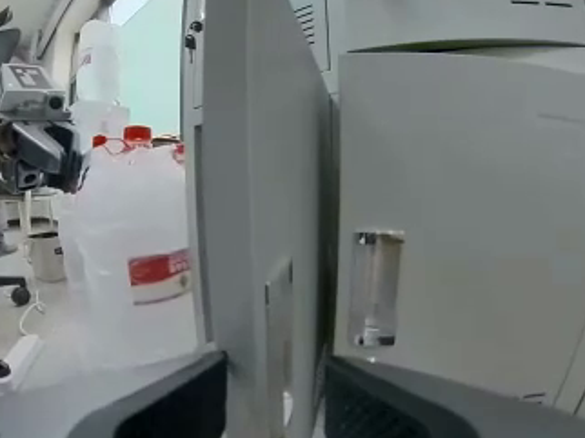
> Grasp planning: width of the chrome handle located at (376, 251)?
Approx. 3.9 centimeters
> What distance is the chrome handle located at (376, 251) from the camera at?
Approx. 21.9 centimeters
